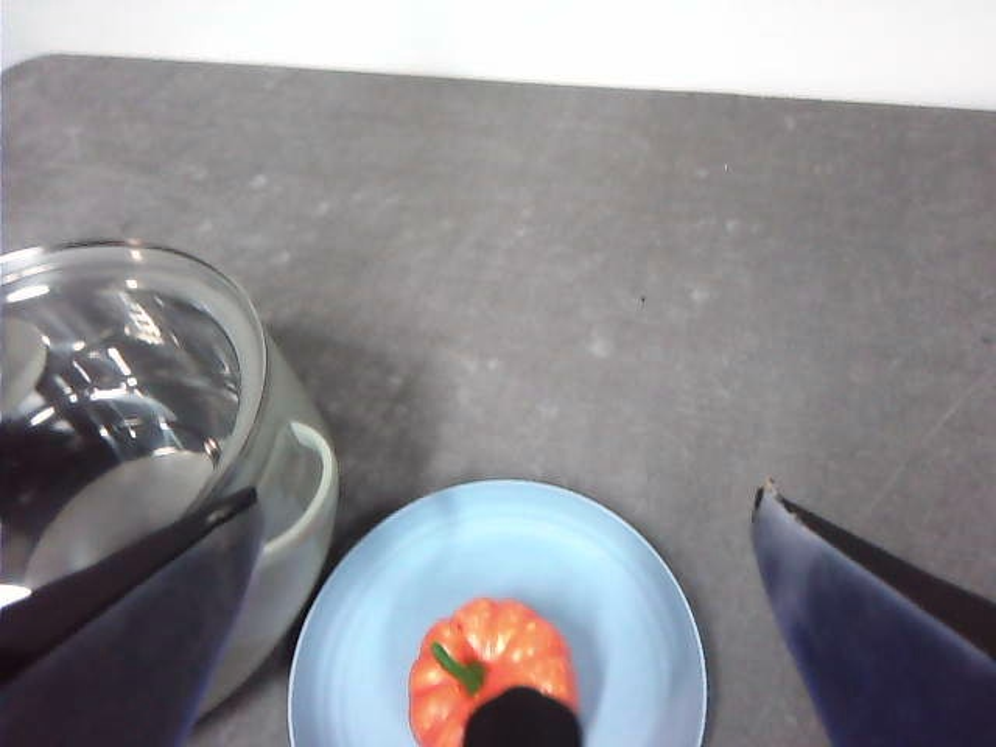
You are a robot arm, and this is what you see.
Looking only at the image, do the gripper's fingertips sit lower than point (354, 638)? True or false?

False.

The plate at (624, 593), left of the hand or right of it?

It's right for the plate at (624, 593).

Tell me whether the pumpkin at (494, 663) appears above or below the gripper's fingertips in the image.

The pumpkin at (494, 663) appears below the gripper's fingertips in the image.

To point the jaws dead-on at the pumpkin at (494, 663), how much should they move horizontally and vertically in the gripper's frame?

Move 7 mm left and 159 mm down.

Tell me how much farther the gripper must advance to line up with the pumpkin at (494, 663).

The pumpkin at (494, 663) is 126 mm ahead.

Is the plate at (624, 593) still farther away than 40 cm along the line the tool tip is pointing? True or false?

False.

